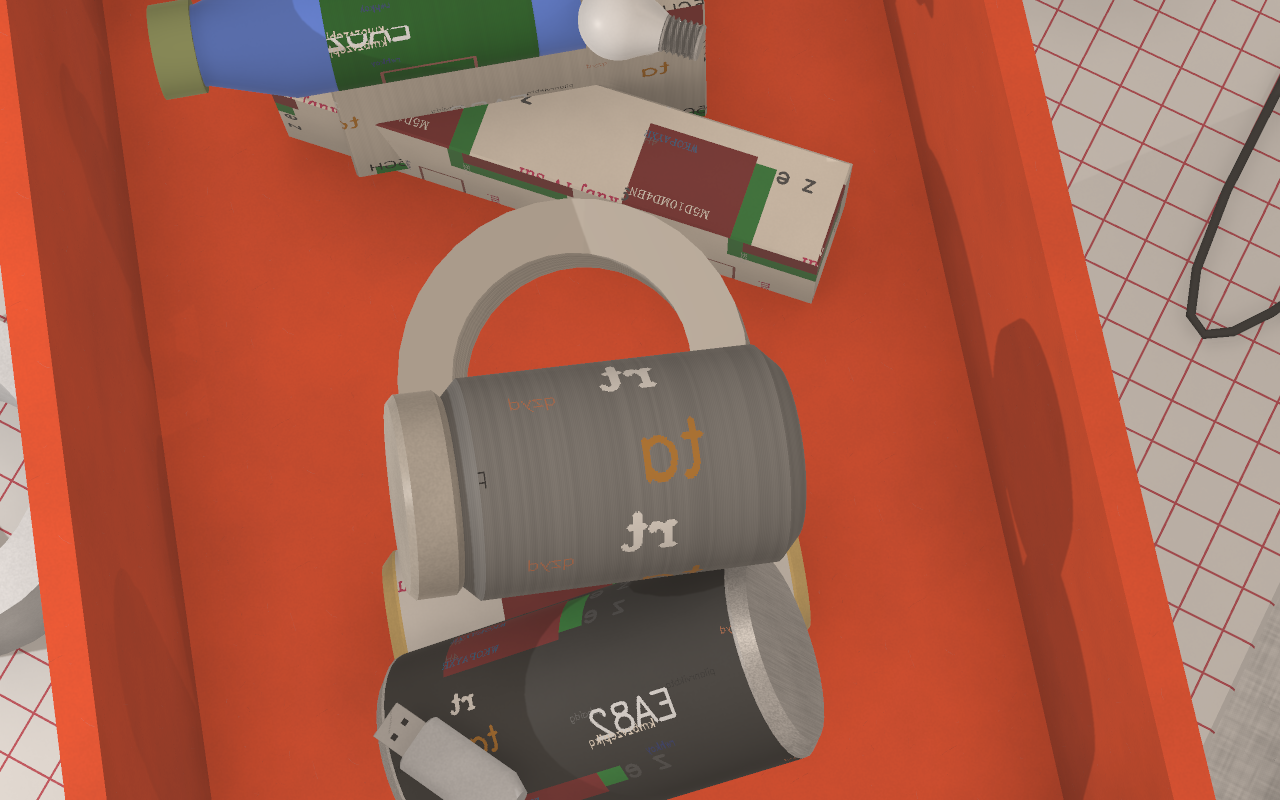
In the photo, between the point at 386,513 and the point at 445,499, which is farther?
the point at 386,513

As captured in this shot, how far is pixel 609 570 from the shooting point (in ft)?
2.248

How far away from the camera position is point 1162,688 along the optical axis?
2.171 feet

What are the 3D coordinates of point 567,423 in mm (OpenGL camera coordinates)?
(-20, -6, -673)

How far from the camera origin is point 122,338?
2.665ft

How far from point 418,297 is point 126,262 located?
124 millimetres

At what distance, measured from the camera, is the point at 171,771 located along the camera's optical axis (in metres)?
0.760

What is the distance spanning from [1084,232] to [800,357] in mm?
111

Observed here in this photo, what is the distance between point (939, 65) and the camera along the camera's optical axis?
804 mm

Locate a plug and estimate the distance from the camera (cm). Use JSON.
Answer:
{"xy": [447, 759], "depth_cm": 71.6}

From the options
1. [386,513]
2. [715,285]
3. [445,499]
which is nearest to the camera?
[445,499]

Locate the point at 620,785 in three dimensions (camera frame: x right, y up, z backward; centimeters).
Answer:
(-0.6, -11.2, -72.2)

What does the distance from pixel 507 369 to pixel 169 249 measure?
0.128 m

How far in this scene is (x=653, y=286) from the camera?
0.789m

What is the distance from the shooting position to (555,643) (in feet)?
2.380

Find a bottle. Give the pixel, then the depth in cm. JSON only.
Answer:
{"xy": [345, 41], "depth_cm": 76.3}

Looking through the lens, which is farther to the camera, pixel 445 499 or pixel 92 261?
pixel 92 261

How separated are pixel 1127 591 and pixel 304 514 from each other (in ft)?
1.003

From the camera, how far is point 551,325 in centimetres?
86.5
